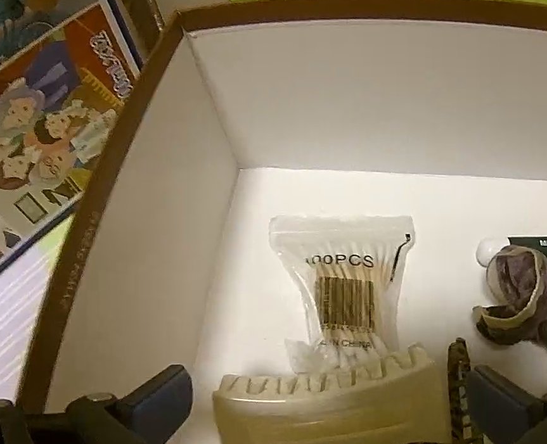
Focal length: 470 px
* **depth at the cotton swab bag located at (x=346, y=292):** 20.4 cm.
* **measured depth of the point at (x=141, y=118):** 17.7 cm.
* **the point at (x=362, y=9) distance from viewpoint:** 18.3 cm.
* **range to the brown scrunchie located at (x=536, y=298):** 15.8 cm.
